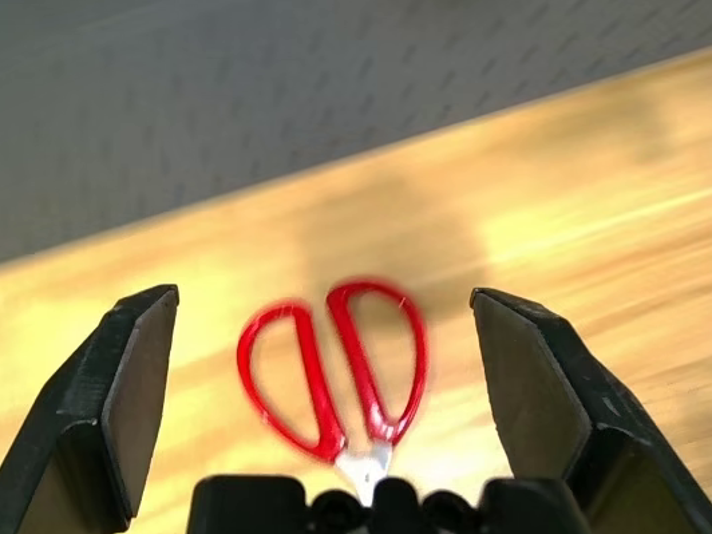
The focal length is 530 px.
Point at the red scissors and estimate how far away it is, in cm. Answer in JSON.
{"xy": [364, 470], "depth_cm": 22.9}
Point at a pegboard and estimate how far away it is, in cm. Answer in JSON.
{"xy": [55, 101], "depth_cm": 24.2}
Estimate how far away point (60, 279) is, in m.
0.315
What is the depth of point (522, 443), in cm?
9.5
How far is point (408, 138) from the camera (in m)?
0.314
